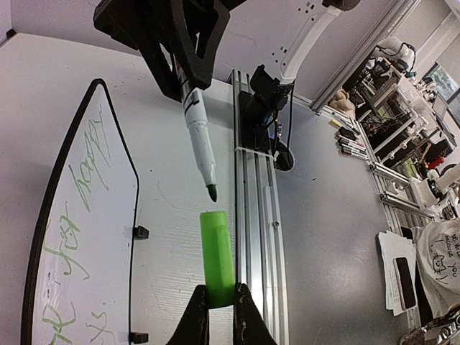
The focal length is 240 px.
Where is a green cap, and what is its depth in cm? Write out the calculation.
Location: (219, 273)
Edge pixels: (203, 261), (231, 257)
Size in pixels = sqrt((231 - 203)**2 + (261 - 257)**2) = 28 px
Real size ~ 1.1 cm
Distance = focal length * real size / size in pixels = 240 * 1.1 / 28 = 9.4 cm
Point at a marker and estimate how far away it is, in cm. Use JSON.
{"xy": [192, 97], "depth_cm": 11.0}
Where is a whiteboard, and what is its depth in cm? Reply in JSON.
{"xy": [77, 297], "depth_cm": 15.2}
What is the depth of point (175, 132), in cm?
50.2
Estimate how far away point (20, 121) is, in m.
0.362
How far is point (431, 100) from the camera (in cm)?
203.3
